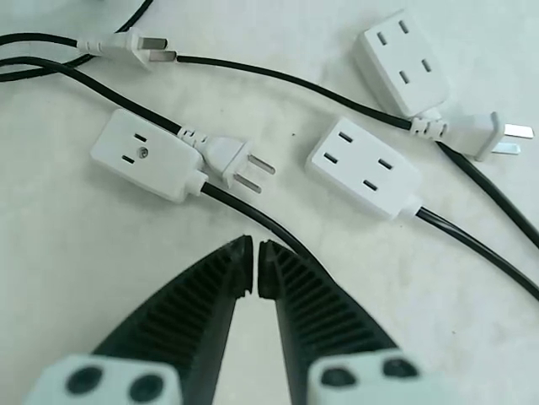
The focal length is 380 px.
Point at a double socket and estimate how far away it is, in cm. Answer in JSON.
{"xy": [364, 168], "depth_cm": 17.7}
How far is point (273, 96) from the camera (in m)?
0.207
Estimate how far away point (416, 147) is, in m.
0.198
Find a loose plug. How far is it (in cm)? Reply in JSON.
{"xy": [225, 160], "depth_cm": 19.2}
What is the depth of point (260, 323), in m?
0.181
